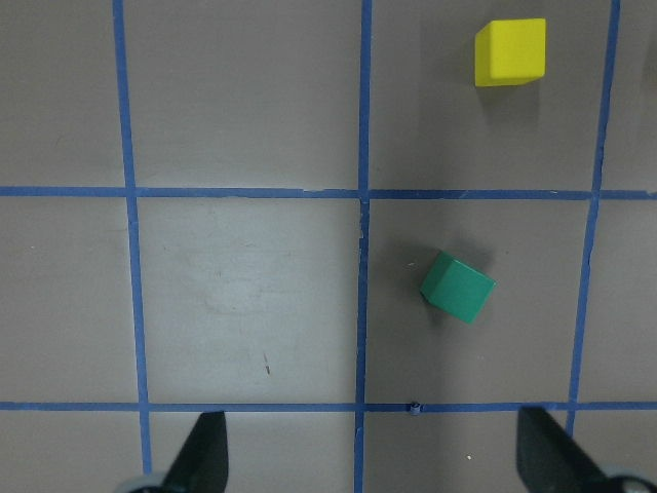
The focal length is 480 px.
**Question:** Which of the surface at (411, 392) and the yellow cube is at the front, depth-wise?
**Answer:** yellow cube

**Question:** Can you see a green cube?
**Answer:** yes

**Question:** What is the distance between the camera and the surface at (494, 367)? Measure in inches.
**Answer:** 20.8

